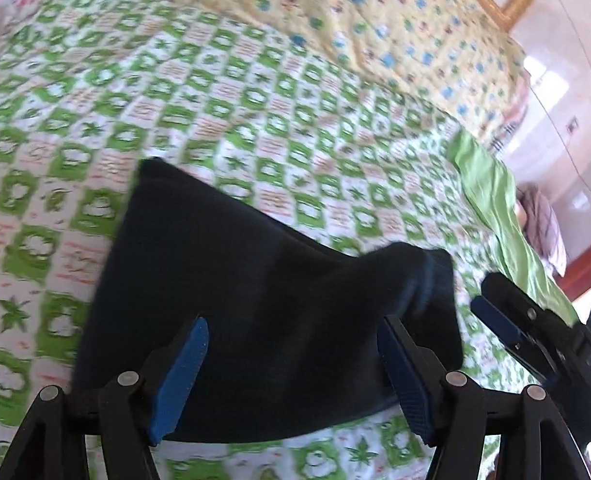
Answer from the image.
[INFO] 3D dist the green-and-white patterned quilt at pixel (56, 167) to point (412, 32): 67.5 cm
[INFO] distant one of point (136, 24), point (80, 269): point (136, 24)
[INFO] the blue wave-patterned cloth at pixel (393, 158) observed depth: no blue wave-patterned cloth in this image
